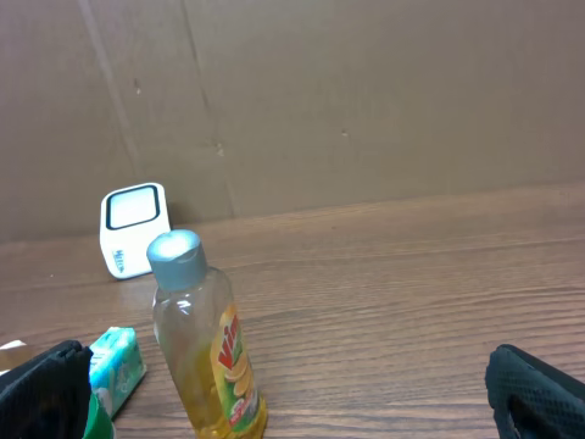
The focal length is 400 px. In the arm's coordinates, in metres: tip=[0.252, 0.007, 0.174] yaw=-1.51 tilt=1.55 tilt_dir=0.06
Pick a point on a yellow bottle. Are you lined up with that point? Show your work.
Yellow bottle: pixel (198, 331)
Spot straight below the gripper: below the image
Offset right in the image ≈ -0.071 m
Offset up in the image ≈ 0.108 m
Image right, in the arm's axes = (cos(yaw), sin(yaw)) = (cos(-1.51), sin(-1.51)) = (0.061, -0.998)
Image up, in the arm's axes = (-sin(yaw), cos(yaw)) = (0.998, 0.061)
Move = offset right × image right + offset up × image up = -0.071 × (0.061, -0.998) + 0.108 × (0.998, 0.061) = (0.103, 0.077) m
New position = tip + move = (0.252, 0.007) + (0.103, 0.077) = (0.355, 0.084) m
Distance to move = √(0.103² + 0.077²) = 0.129 m
Lined up (within 0.02 m)? 0.129 ≥ 0.02, so no
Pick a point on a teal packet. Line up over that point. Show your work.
Teal packet: pixel (116, 372)
Spot straight below the gripper: below the image
Offset right in the image ≈ -0.173 m
Offset up in the image ≈ 0.163 m
Image right, in the arm's axes = (cos(yaw), sin(yaw)) = (cos(-1.51), sin(-1.51)) = (0.061, -0.998)
Image up, in the arm's axes = (-sin(yaw), cos(yaw)) = (0.998, 0.061)
Move = offset right × image right + offset up × image up = -0.173 × (0.061, -0.998) + 0.163 × (0.998, 0.061) = (0.152, 0.183) m
New position = tip + move = (0.252, 0.007) + (0.152, 0.183) = (0.404, 0.190) m
Distance to move = √(0.152² + 0.183²) = 0.238 m
Lined up before the move (within 0.02 m)? 0.238 ≥ 0.02, so no
